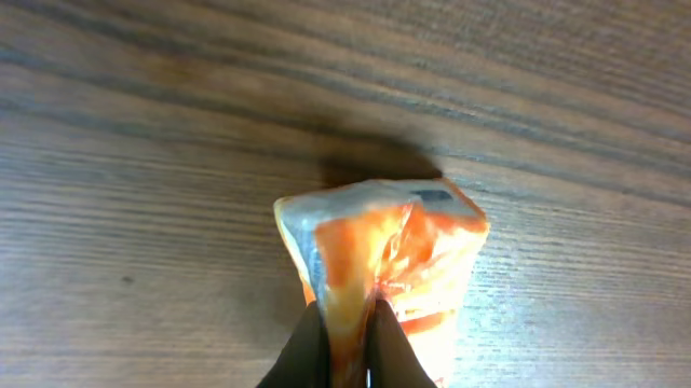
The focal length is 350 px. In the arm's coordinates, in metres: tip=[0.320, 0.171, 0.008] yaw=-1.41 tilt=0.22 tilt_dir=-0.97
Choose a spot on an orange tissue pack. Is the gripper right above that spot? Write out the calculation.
Orange tissue pack: at (384, 237)
Where the gripper would land: (341, 321)
Offset right in the picture ≈ 0.009 m
Offset up in the picture ≈ 0.027 m
Picture right, in the arm's axes = (cos(yaw), sin(yaw)) = (cos(-1.41), sin(-1.41)) = (0.160, -0.987)
Picture up, in the arm's axes = (-sin(yaw), cos(yaw)) = (0.987, 0.160)
Move = offset right × picture right + offset up × picture up = 0.009 × (0.160, -0.987) + 0.027 × (0.987, 0.160) = (0.028, -0.005) m
New position = tip + move = (0.320, 0.171) + (0.028, -0.005) = (0.348, 0.166) m
Length of the move = √(0.028² + (-0.005)²) = 0.028 m
Lined up (within 0.02 m)? 0.028 ≥ 0.02, so no
